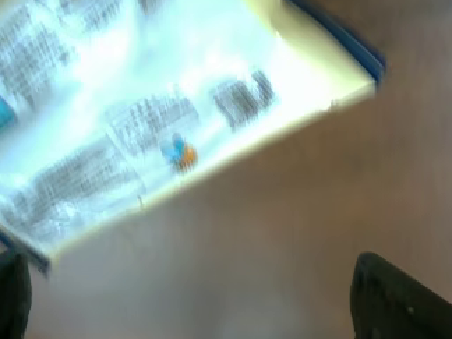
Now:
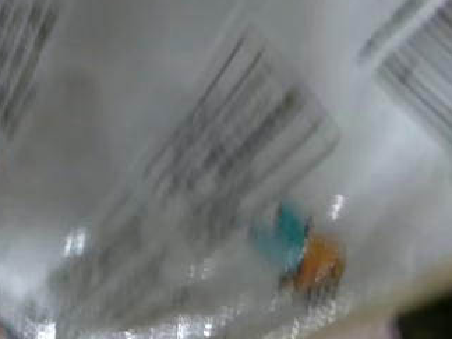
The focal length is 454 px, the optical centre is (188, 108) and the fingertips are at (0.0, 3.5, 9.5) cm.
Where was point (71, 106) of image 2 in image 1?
[74, 97]
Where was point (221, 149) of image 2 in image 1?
[150, 116]
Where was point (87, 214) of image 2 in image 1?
[71, 146]
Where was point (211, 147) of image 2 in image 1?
[146, 115]
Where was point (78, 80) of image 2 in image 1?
[81, 86]
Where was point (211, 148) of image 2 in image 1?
[146, 115]
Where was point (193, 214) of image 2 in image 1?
[134, 141]
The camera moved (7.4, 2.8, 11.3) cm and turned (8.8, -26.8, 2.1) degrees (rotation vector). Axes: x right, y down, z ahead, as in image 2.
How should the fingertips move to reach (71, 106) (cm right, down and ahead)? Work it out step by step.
Same point in image 1: (74, 97)
Lens distortion: small
Without the rotation = (74, 97) rotated by (-8.8, 26.8, -2.1) degrees = (292, 168)
Parallax in x = 292 - 71 = 221 px
Pixels from centre = 292 - 188 = 104 px
Depth = (focal length × move right - pixels from centre × move ahead) / parallax = (454 × 7.4 - 104 × 11.3) / 221 = (3359.6 - 1175.2) / 221 = 2184.4 / 221 = 9.9 cm
Right of the camera = (x - centre x) × depth / focal length = (71 - 188) × 9.9 / 454 = -2.6 cm
Down from the camera = (y - centre y) × depth / focal length = (106 - 108) × 9.9 / 454 = 0.0 cm
Offset = (right, down, depth) - fingertips = (-2.6, 0.0, 9.9) - (0.0, 3.5, 9.5) = (-2.6, -3.5, 0.4) cm
Between the fingers? no
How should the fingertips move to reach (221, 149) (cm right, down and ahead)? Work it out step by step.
Same point in image 1: (150, 116)
Lens distortion: small
Without the rotation = (150, 116) rotated by (-8.8, 26.8, -2.1) degrees = (375, 188)
Parallax in x = 375 - 221 = 154 px
Pixels from centre = 375 - 188 = 187 px
Depth = (focal length × move right - pixels from centre × move ahead) / parallax = (454 × 7.4 - 187 × 11.3) / 154 = (3359.6 - 2113.1) / 154 = 1246.5 / 154 = 8.1 cm
Right of the camera = (x - centre x) × depth / focal length = (221 - 188) × 8.1 / 454 = 0.6 cm
Down from the camera = (y - centre y) × depth / focal length = (149 - 108) × 8.1 / 454 = 0.7 cm
Offset = (right, down, depth) - fingertips = (0.6, 0.7, 8.1) - (0.0, 3.5, 9.5) = (0.6, -2.8, -1.4) cm
Between the fingers? no
